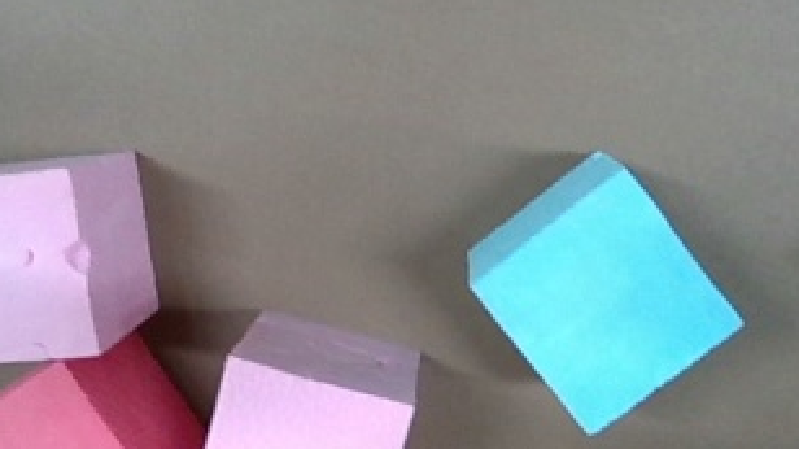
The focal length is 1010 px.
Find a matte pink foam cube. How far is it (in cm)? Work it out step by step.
Pixel: (27, 255)
Edges: (7, 165), (35, 358)
Size in pixels = sqrt((35 - 7)^2 + (358 - 165)^2) = 195 px
Actual size: about 6.1 cm
Depth = focal length * actual size / size in pixels = 1010 * 6.1 / 195 = 31.6 cm
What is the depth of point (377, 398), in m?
0.31
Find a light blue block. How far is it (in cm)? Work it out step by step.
Pixel: (584, 276)
Edges: (523, 351), (675, 234)
Size in pixels = sqrt((675 - 523)^2 + (351 - 234)^2) = 192 px
Actual size: about 5.8 cm
Depth = focal length * actual size / size in pixels = 1010 * 5.8 / 192 = 30.5 cm
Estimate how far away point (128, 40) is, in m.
0.36
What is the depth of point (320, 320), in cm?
37.1
